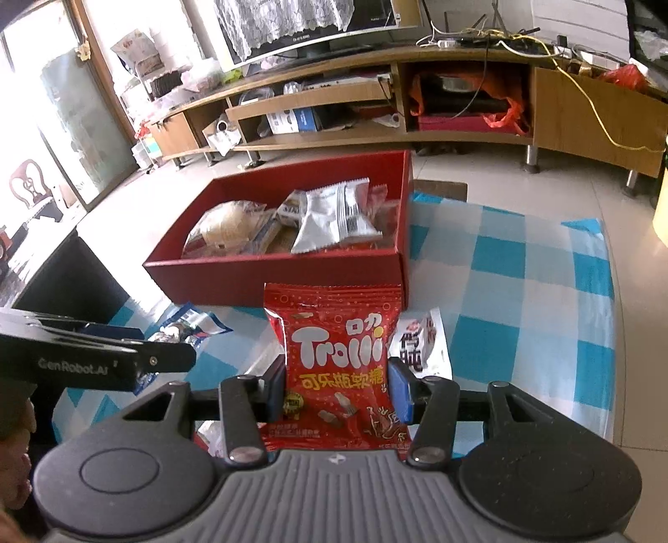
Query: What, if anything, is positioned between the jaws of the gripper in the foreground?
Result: A red Trolli candy bag
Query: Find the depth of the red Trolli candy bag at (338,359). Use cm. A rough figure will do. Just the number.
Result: 13
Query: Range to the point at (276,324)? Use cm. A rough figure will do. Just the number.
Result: 15
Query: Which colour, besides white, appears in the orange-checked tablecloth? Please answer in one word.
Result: Blue
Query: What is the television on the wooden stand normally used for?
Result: It is normally used for watching programmes and other video content.
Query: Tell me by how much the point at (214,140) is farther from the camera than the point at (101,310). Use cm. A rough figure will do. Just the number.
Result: 85
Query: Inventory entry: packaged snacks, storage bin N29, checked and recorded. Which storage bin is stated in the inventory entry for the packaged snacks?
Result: Bin N29
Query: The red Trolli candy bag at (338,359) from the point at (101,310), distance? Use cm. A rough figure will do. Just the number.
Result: 45
